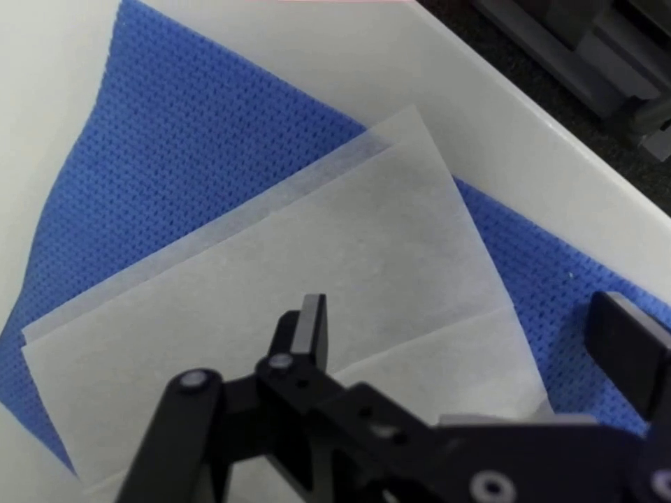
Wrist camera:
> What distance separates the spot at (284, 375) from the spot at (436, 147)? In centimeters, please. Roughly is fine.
~10 centimeters
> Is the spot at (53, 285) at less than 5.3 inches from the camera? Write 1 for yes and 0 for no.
0
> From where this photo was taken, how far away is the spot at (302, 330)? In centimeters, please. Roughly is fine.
~13 centimeters
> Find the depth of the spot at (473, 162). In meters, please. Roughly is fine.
~0.17 meters
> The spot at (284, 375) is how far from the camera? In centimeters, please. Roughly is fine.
~11 centimeters
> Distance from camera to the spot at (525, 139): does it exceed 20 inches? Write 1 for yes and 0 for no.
0
